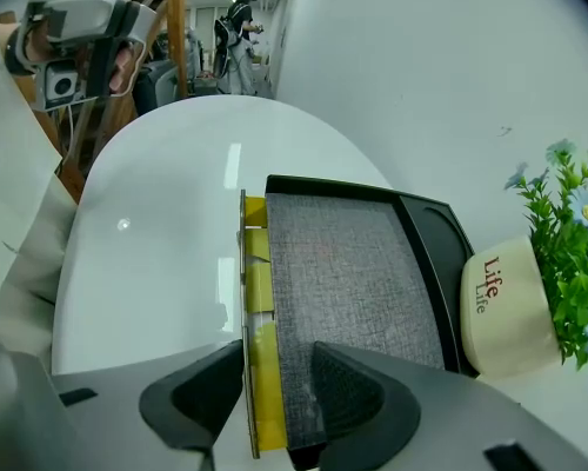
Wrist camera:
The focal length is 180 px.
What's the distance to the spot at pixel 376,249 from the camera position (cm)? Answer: Depth: 15.6 centimetres.
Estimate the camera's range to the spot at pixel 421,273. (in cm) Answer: Looks like 15.3 centimetres.
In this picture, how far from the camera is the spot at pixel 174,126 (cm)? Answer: The camera is 31.0 centimetres from the spot at pixel 174,126.
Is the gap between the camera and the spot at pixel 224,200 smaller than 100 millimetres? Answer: no
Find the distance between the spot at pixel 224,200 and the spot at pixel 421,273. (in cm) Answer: About 24.5 centimetres apart.
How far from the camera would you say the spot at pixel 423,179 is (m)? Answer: Roughly 0.296 metres.
